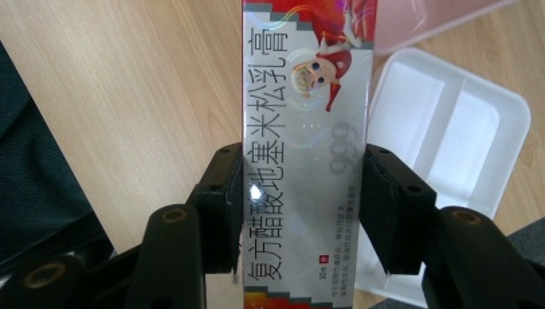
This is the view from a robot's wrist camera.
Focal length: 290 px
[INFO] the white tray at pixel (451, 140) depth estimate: 29.6 cm
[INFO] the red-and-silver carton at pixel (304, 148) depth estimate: 9.2 cm
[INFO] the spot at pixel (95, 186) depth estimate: 25.4 cm
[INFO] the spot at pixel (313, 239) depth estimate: 9.6 cm
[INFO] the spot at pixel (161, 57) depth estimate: 25.2 cm
